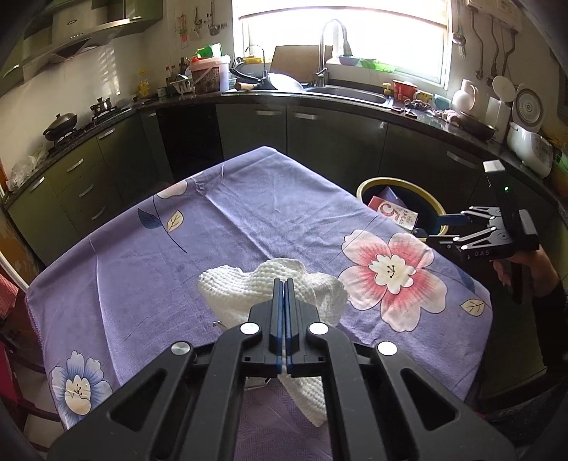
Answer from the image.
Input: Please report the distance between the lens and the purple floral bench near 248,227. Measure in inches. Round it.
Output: Somewhere near 13 in.
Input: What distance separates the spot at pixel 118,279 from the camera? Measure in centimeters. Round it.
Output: I'd say 25 cm.
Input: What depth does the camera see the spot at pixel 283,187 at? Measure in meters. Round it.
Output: Roughly 0.40 m from the viewpoint.
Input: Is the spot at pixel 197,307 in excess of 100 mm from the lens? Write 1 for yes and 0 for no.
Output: 1
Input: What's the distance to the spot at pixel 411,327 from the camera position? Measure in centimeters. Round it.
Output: 20 cm or so.
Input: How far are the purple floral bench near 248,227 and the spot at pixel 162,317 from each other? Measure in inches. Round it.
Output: Somewhere around 7 in.
